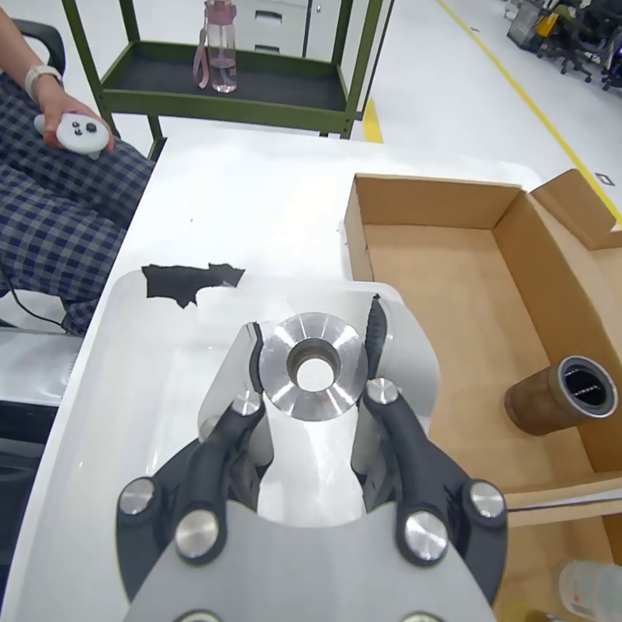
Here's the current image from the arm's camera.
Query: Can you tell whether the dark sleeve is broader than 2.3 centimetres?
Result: Yes.
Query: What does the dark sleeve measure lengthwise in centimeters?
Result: 8.7 centimetres.
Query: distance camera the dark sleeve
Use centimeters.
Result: 22.2 centimetres.
